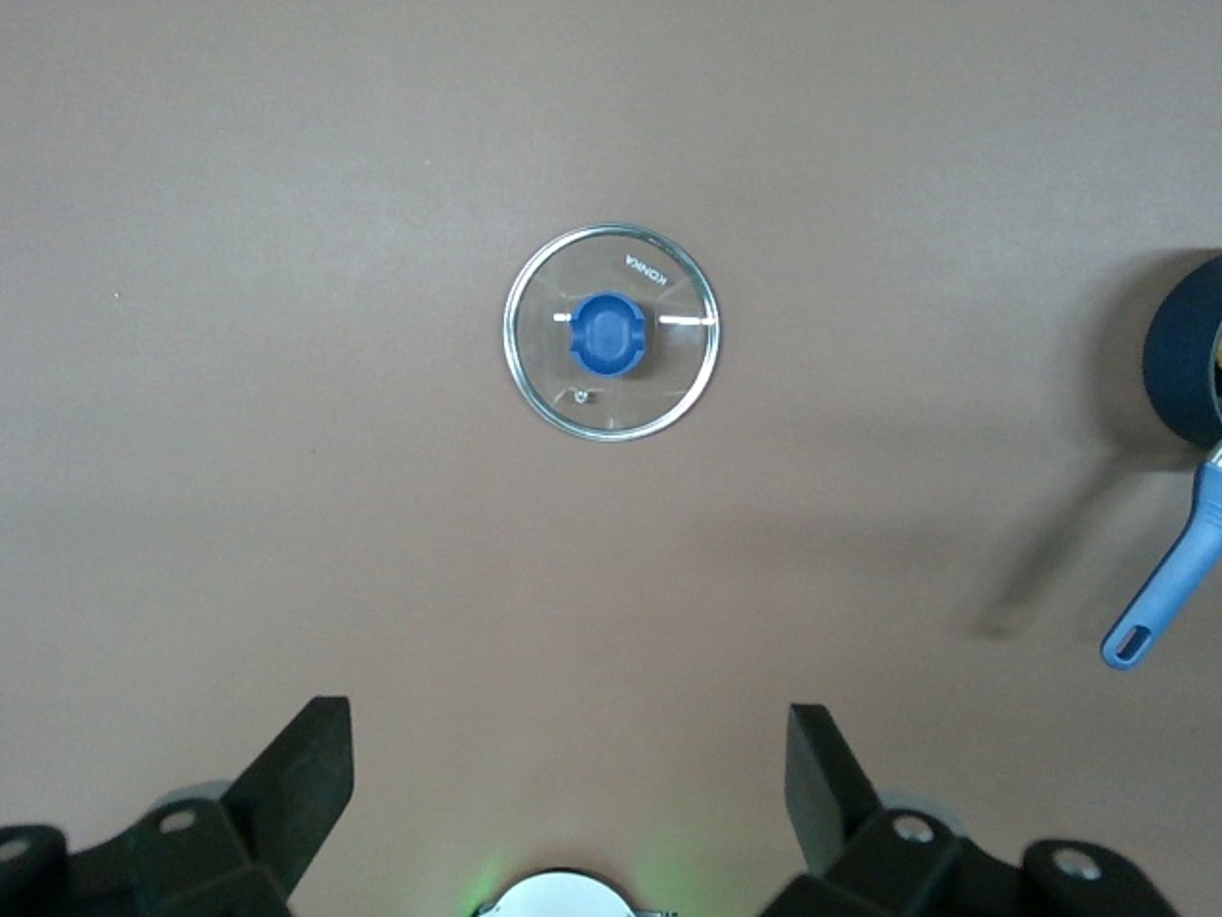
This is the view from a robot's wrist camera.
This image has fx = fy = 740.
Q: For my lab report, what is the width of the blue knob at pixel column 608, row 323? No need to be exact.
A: 5 centimeters
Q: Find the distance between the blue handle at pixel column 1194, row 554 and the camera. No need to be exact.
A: 52 centimeters
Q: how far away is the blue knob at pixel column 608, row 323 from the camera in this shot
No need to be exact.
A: 54 centimeters
